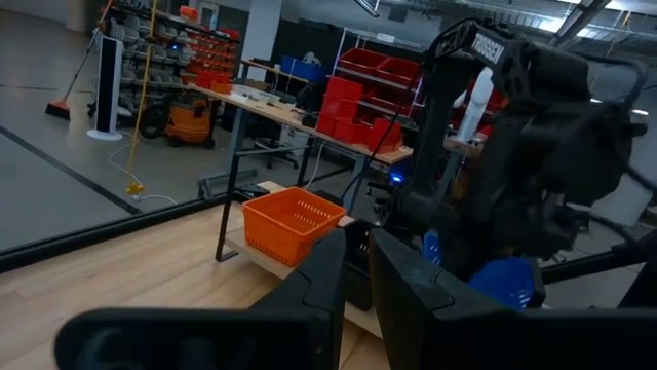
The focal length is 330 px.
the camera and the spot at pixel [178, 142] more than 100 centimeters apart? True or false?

true

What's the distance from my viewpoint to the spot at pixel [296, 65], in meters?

4.490

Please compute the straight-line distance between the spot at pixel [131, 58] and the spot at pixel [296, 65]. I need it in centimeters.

195.1

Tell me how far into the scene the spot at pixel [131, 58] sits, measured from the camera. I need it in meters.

3.393

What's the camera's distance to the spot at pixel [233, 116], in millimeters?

4514

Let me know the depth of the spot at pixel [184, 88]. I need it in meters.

3.658

